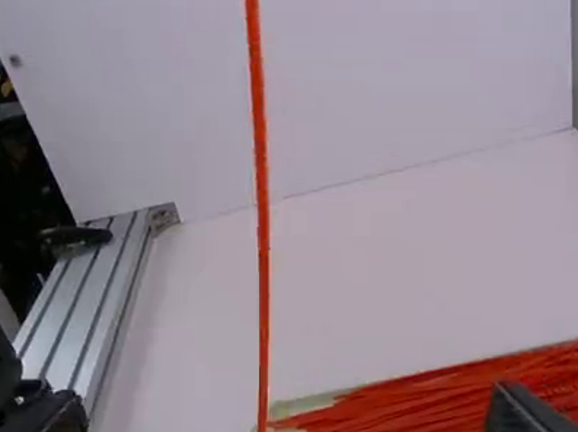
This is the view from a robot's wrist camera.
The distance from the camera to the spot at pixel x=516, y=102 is 839 mm.
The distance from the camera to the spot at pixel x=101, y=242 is 818 mm.
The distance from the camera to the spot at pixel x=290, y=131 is 836 mm.
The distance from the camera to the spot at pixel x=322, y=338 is 594 mm.
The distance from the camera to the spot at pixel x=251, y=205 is 888 mm.
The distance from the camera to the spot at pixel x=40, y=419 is 80 mm.
